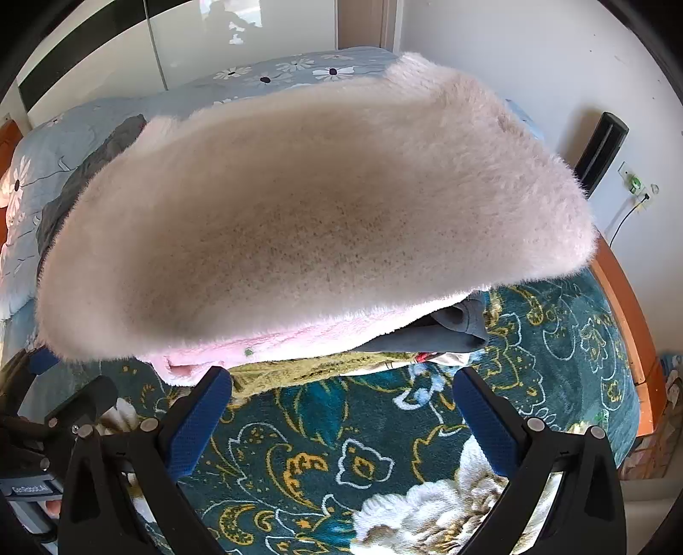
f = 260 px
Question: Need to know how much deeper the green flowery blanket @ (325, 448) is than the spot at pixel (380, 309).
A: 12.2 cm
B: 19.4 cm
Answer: A

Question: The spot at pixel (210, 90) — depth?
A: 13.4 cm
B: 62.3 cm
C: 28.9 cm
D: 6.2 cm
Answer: B

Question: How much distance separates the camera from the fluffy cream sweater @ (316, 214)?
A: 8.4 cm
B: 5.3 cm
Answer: A

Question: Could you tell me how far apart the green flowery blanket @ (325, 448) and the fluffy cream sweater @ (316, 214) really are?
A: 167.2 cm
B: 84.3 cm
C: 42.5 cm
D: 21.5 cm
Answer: D

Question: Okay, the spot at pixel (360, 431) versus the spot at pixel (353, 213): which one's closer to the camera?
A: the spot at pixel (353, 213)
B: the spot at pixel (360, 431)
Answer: A

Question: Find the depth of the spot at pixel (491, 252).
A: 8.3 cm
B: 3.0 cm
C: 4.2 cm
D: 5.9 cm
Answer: A

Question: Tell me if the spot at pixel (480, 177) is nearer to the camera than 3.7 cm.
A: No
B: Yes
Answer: A

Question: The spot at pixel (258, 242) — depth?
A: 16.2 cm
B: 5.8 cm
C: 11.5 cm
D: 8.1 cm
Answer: D

